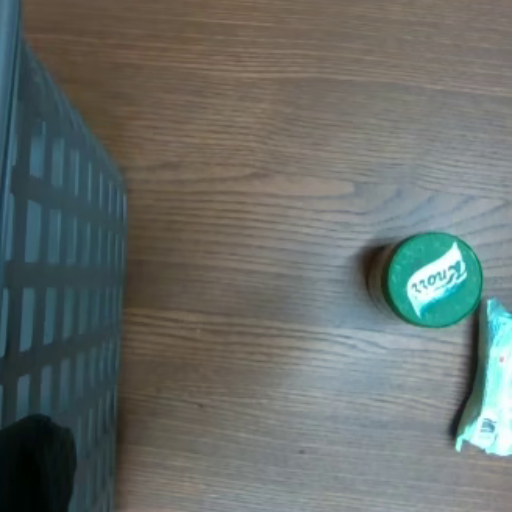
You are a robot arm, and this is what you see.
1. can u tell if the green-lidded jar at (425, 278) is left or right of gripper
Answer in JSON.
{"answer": "right"}
